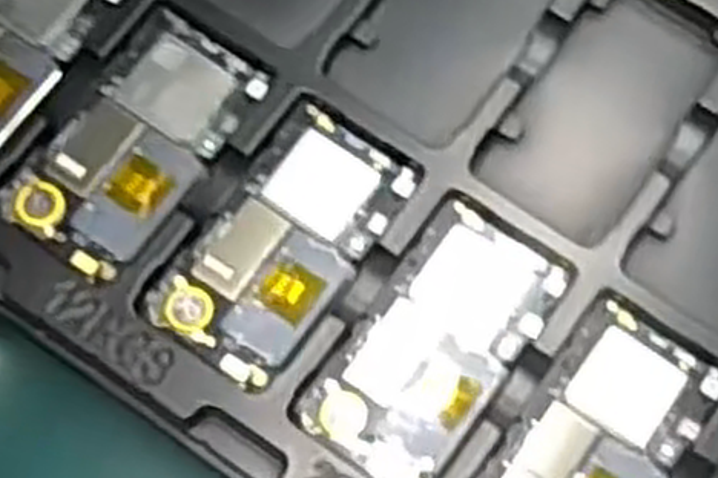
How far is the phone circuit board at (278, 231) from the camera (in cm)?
55.0
